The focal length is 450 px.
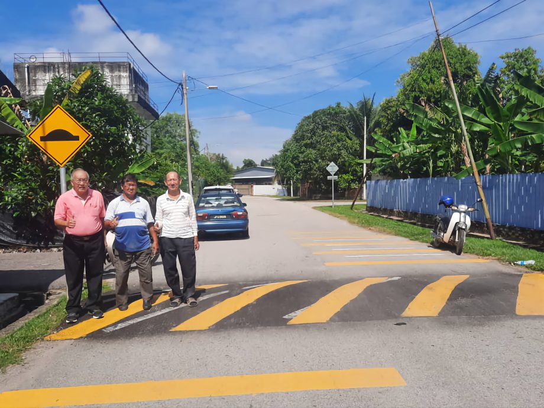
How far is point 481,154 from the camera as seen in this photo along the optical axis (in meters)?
16.8

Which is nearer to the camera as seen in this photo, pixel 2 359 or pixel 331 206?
pixel 2 359

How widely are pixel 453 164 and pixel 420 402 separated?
17.2m

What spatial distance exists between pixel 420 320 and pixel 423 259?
4.70 meters

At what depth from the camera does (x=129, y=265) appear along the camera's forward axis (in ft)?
19.7

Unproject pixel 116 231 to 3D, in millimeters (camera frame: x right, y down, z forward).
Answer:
(-2023, 357, 5906)

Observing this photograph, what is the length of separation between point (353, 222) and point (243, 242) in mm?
8320

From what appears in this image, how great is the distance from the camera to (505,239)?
1254 cm

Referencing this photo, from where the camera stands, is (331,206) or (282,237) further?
(331,206)

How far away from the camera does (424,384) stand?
3.69 m

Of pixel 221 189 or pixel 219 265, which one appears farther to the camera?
pixel 221 189

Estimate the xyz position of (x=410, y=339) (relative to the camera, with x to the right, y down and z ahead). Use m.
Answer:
(1.45, 1.41, 4.76)

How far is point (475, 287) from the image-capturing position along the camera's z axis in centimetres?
704

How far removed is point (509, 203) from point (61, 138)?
1134cm

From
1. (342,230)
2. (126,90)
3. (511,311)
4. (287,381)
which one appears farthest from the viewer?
(126,90)

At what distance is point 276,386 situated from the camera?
3.74 meters

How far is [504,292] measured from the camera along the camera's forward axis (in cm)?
668

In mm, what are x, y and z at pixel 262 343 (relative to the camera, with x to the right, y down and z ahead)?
(-96, 1458, 4762)

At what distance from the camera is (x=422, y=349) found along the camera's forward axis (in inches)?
176

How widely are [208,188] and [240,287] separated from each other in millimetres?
11623

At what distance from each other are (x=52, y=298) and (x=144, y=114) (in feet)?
95.0

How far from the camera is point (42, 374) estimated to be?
4059mm

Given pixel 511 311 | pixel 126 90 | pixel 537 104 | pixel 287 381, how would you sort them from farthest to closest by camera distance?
pixel 126 90
pixel 537 104
pixel 511 311
pixel 287 381
